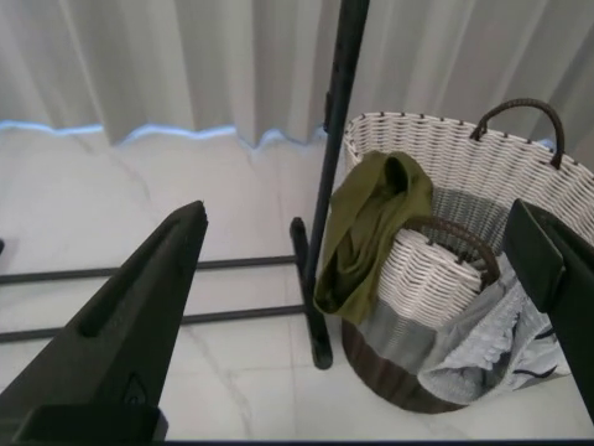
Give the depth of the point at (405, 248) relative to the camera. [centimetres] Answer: About 49.9 cm.
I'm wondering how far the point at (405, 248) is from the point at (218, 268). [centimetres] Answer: About 58.7 cm.
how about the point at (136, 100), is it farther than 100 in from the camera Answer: No.
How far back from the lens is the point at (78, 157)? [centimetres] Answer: About 121.4 cm.
